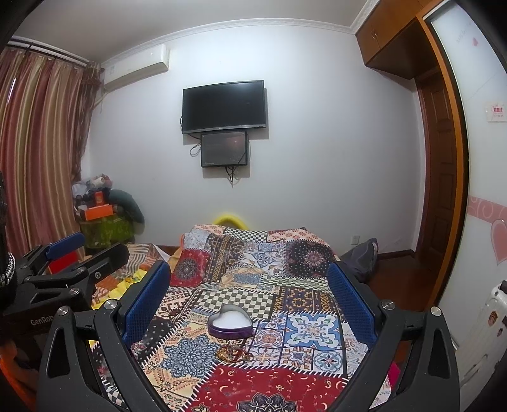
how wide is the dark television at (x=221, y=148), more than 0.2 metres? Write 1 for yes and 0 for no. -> 1
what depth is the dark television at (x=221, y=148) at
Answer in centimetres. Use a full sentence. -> The depth of the dark television at (x=221, y=148) is 156.2 centimetres.
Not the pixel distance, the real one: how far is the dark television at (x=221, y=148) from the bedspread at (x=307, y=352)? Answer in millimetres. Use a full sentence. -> The Euclidean distance from the dark television at (x=221, y=148) to the bedspread at (x=307, y=352) measures 1530 millimetres.
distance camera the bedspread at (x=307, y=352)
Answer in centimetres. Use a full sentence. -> The z-distance from the camera to the bedspread at (x=307, y=352) is 29.5 centimetres.
